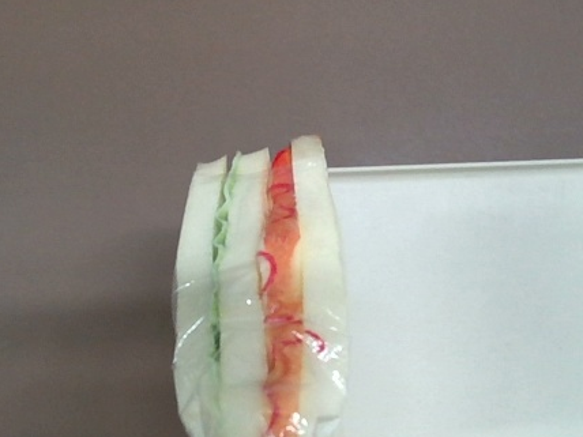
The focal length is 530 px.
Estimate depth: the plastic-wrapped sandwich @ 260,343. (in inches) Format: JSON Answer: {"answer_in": 4.9}
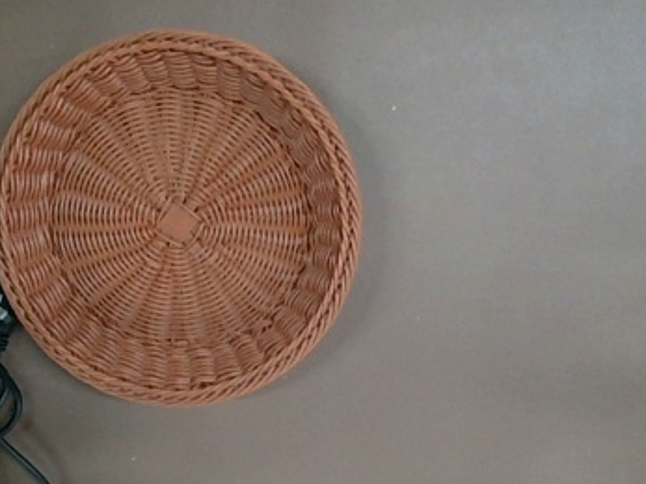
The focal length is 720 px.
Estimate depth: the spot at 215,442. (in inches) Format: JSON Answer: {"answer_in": 25.1}
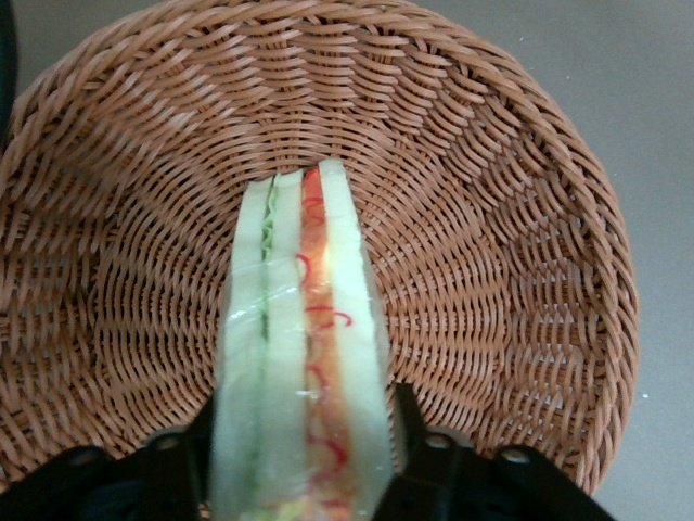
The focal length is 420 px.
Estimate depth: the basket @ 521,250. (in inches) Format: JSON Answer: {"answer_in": 8.3}
